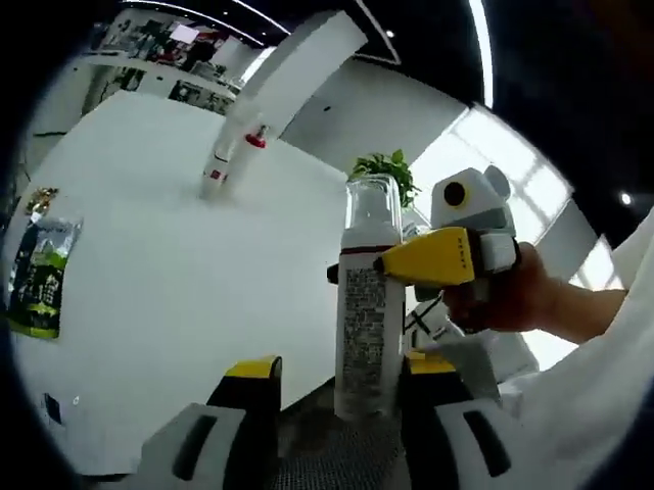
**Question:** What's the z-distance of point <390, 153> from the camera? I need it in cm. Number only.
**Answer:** 253.1

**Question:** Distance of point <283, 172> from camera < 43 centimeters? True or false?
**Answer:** false

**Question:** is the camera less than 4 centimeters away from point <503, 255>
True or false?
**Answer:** false

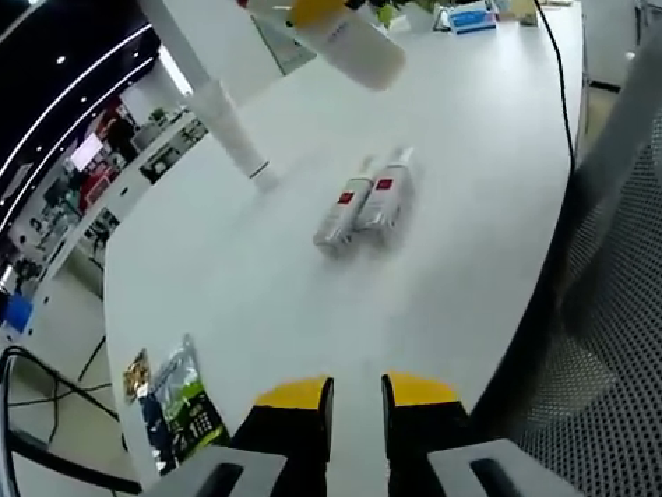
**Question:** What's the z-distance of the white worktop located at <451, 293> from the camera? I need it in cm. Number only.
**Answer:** 19.9

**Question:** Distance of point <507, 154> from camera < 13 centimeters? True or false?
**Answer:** false

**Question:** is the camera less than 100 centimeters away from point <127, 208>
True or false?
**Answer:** false

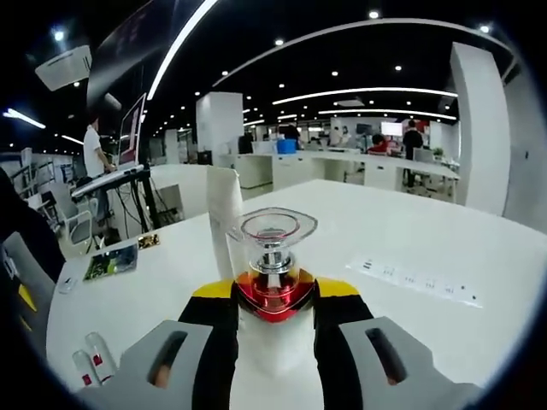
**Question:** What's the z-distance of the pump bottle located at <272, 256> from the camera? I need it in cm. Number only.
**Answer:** 8.2

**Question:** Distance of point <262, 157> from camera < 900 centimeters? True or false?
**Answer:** true

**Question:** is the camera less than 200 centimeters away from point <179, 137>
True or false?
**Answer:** false

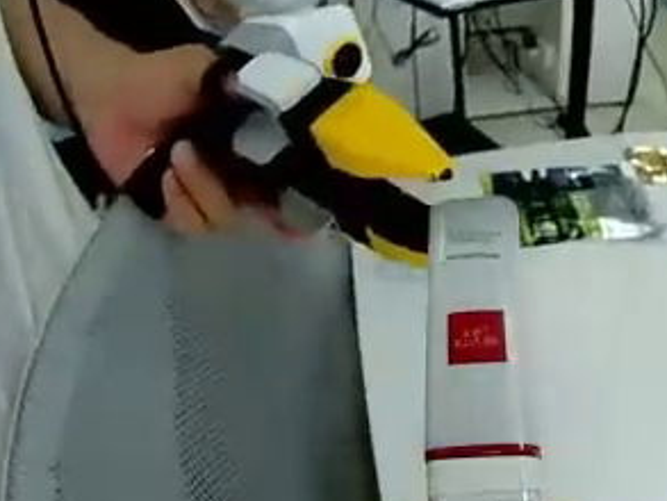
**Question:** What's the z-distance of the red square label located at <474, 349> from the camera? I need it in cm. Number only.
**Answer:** 11.4

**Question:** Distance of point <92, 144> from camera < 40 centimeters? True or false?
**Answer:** true

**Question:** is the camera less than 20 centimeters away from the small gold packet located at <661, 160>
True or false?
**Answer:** false

